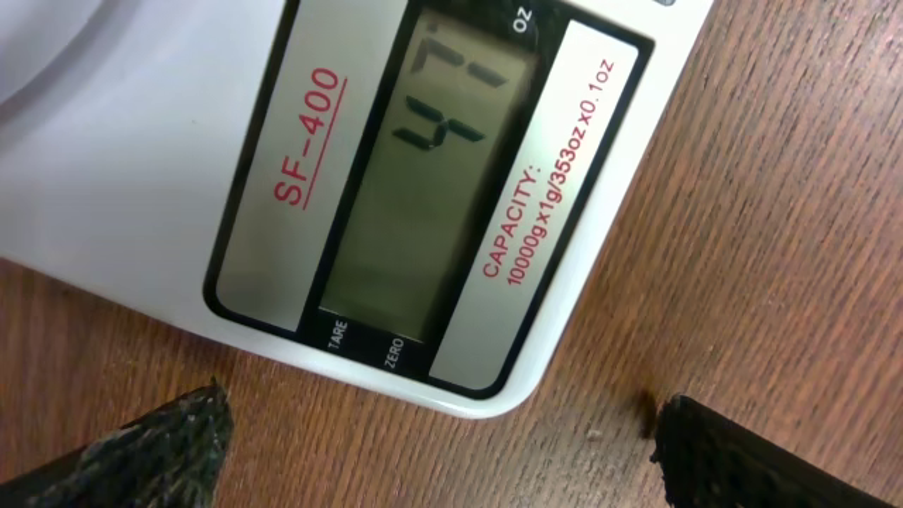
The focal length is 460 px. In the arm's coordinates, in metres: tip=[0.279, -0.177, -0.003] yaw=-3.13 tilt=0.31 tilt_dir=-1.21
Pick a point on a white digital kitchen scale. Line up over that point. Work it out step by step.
White digital kitchen scale: at (318, 174)
Going straight down, the gripper lands at: (451, 401)
Gap right in the image ≈ -0.019 m
Gap up in the image ≈ 0.050 m
Image right, in the arm's axes = (cos(yaw), sin(yaw)) = (cos(-3.13), sin(-3.13)) = (-1.000, -0.012)
Image up, in the arm's axes = (-sin(yaw), cos(yaw)) = (0.012, -1.000)
Move = gap right * image right + gap up * image up = -0.019 * (-1.000, -0.012) + 0.050 * (0.012, -1.000) = (0.020, -0.050) m
Goal = tip + move = (0.279, -0.177) + (0.020, -0.050) = (0.299, -0.227) m
Distance to move = sqrt(0.020^2 + (-0.050)^2) = 0.054 m
Lined up to begin with (within 0.02 m)? 0.054 >= 0.02, so no
